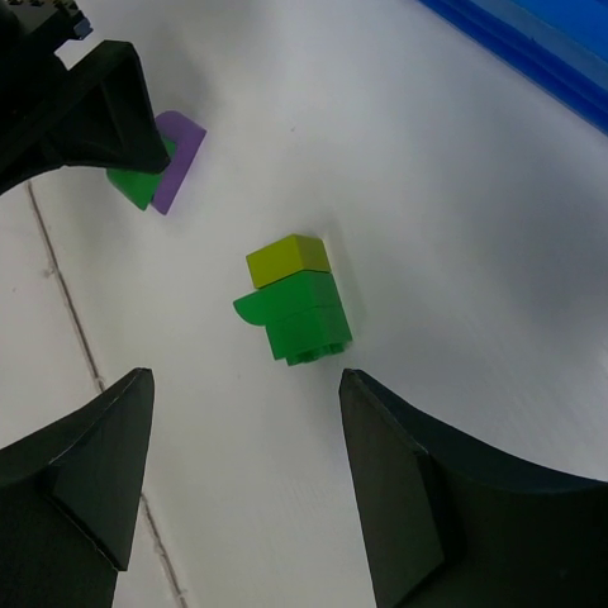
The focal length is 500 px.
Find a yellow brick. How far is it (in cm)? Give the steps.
Position in the image: (294, 253)
Edges: (250, 267), (325, 249)
Size in the image = sqrt((325 - 250)**2 + (267 - 249)**2) = 77 px
True size ~ 4.2 cm
Distance from the camera = focal length * true size / size in the image = 500 * 4.2 / 77 = 27.3 cm
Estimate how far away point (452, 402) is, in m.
0.23
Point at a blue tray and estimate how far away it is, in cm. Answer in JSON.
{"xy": [584, 50], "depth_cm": 19.7}
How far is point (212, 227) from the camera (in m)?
0.32
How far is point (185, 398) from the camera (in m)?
0.33
